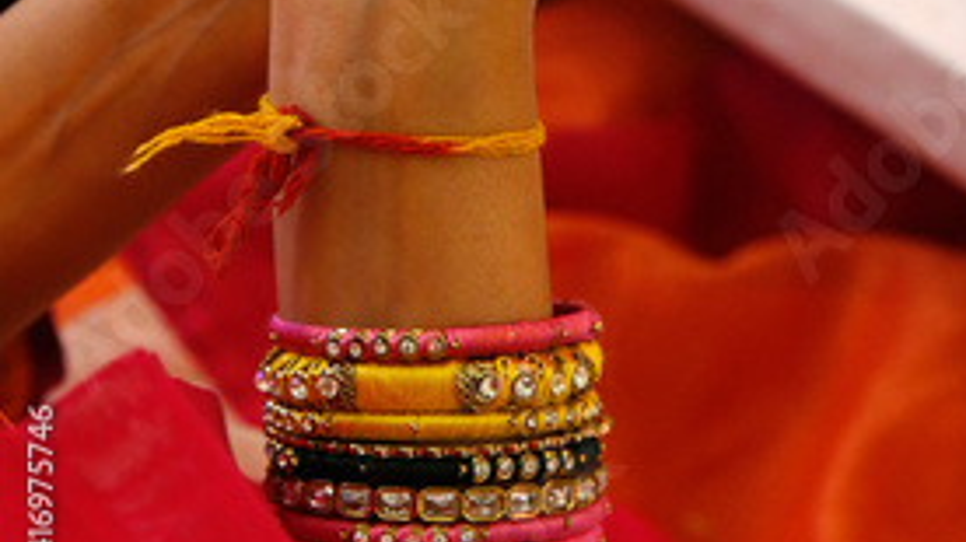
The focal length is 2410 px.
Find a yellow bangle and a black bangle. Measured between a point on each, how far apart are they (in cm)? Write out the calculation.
Yellow bangle: pixel (432, 382), depth: about 48.9 cm
Black bangle: pixel (432, 466), depth: about 49.0 cm
Offset across the image: about 1.7 cm
Depth offset = 49.0 - 48.9 = 0.1 cm
Total distance = sqrt(offset across the image^2 + depth offset^2) = sqrt(1.7^2 + 0.1^2) = 1.7 cm
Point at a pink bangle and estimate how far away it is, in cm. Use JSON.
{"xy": [439, 533], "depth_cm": 49.0}
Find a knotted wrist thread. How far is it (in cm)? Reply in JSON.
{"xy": [299, 159], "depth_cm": 50.5}
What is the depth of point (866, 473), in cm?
61.5
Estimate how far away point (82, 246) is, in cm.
56.7
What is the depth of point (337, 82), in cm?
50.9
